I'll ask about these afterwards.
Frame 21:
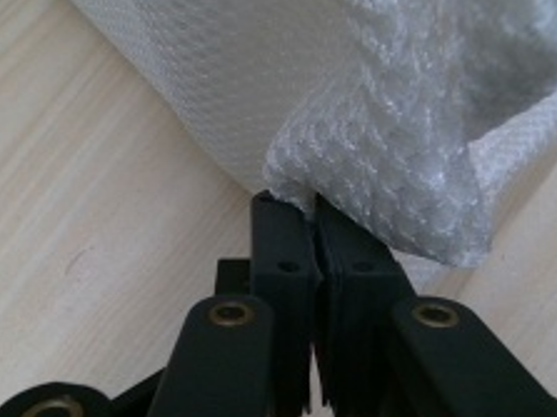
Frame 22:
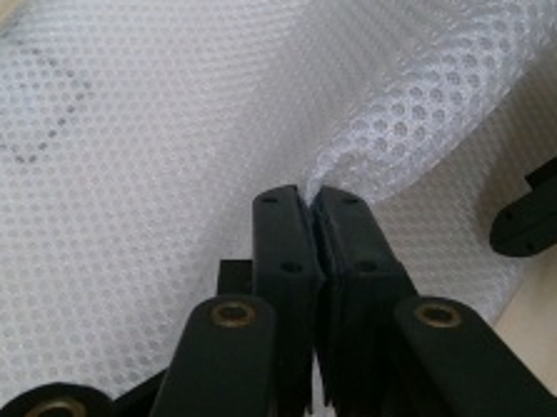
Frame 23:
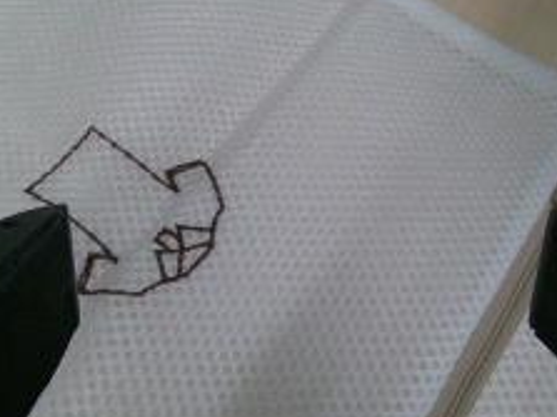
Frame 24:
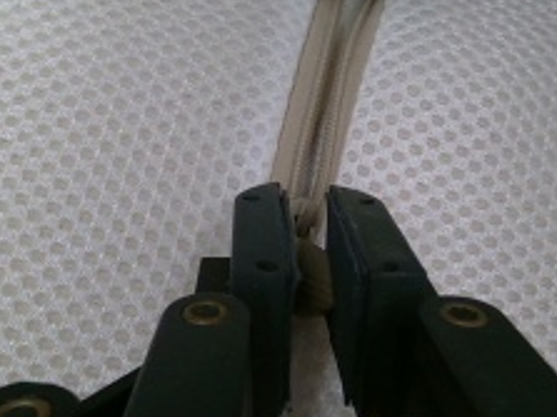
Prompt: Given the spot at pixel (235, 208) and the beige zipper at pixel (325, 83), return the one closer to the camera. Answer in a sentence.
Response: When the spot at pixel (235, 208) and the beige zipper at pixel (325, 83) are compared by distance to the camera, the closer is the spot at pixel (235, 208).

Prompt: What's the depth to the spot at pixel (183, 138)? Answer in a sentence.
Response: The spot at pixel (183, 138) is at a depth of 5 inches.

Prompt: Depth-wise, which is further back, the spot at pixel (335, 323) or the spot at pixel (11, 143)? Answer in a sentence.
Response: For the spot at pixel (335, 323) versus the spot at pixel (11, 143), the deeper object is the spot at pixel (11, 143).

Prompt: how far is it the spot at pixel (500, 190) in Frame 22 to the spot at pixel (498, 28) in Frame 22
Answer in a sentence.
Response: The distance separating the spot at pixel (500, 190) in Frame 22 and the spot at pixel (498, 28) in Frame 22 is roughly 3 inches.

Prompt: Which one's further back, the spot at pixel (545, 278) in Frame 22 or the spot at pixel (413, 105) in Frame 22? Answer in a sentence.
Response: Of the spot at pixel (545, 278) in Frame 22 and the spot at pixel (413, 105) in Frame 22, the one sitting further away is the spot at pixel (545, 278) in Frame 22.

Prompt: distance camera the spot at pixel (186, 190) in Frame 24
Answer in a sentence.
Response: The z-distance from the camera to the spot at pixel (186, 190) in Frame 24 is 5 inches.

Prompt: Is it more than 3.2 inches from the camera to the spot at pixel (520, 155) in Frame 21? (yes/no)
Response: yes

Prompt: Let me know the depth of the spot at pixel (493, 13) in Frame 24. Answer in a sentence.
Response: Seen from the camera, the spot at pixel (493, 13) in Frame 24 lies at a depth of 6 inches.

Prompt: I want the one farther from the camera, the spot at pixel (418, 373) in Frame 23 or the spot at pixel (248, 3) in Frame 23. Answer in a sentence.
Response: Given the spot at pixel (418, 373) in Frame 23 and the spot at pixel (248, 3) in Frame 23, the farther one from the lens is the spot at pixel (248, 3) in Frame 23.

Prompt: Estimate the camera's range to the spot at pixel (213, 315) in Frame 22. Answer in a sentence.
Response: From the lens, the spot at pixel (213, 315) in Frame 22 is about 3 inches away.

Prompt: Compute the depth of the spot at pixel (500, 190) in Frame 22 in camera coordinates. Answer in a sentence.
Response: The camera is separated from the spot at pixel (500, 190) in Frame 22 by 7 inches.

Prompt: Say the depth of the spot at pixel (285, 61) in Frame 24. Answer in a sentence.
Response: The camera sees the spot at pixel (285, 61) in Frame 24 at a depth of 5 inches.

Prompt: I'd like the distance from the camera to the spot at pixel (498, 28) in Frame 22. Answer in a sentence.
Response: The photo places the spot at pixel (498, 28) in Frame 22 at a depth of 4 inches.

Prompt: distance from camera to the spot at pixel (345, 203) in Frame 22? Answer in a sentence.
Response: The distance between the lens and the spot at pixel (345, 203) in Frame 22 is 4 inches.

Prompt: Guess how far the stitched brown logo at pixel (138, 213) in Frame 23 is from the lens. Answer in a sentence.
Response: From where the picture was taken, the stitched brown logo at pixel (138, 213) in Frame 23 is about 7 inches away.

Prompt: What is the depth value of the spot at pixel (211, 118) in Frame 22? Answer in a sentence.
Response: The range from the camera to the spot at pixel (211, 118) in Frame 22 is 7 inches.

